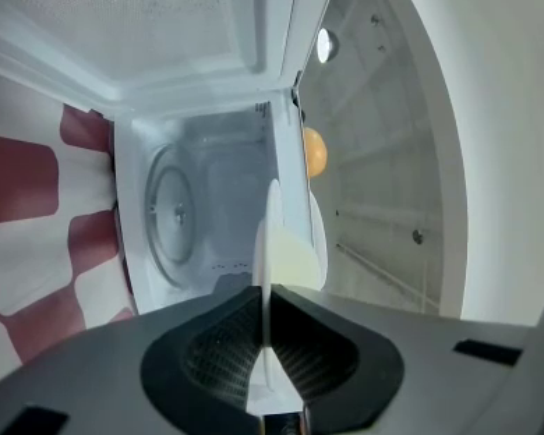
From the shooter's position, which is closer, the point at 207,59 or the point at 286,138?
the point at 207,59

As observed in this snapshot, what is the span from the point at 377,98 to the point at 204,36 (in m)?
3.980

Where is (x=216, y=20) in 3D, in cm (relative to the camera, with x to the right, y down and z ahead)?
(-3.6, -13.3, 10.2)

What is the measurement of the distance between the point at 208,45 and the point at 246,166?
35.4cm

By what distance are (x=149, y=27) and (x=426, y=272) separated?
3782 mm

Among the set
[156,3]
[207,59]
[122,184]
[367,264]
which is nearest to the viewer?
[156,3]

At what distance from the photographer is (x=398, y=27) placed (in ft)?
6.527

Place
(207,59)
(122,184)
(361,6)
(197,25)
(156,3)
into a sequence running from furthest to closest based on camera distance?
(361,6) → (122,184) → (207,59) → (197,25) → (156,3)

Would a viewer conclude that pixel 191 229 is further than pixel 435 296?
No

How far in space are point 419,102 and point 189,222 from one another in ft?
10.775

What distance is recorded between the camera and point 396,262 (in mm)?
3545

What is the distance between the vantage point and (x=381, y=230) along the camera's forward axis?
388.7cm

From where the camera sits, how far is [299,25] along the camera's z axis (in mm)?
107

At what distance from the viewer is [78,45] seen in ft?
0.284

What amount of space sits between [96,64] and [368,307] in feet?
0.825

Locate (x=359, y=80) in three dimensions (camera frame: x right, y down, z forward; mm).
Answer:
(1702, -2524, 3315)

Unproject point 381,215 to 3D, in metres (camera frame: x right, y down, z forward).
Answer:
(2.068, 0.004, 3.808)

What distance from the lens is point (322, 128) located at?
5.036 meters

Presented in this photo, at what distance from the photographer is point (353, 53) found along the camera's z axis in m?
3.117

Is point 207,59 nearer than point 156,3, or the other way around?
point 156,3

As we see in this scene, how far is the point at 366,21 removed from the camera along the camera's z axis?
2.440 m

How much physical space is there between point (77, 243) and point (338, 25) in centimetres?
513.0

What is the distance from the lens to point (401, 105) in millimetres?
2644
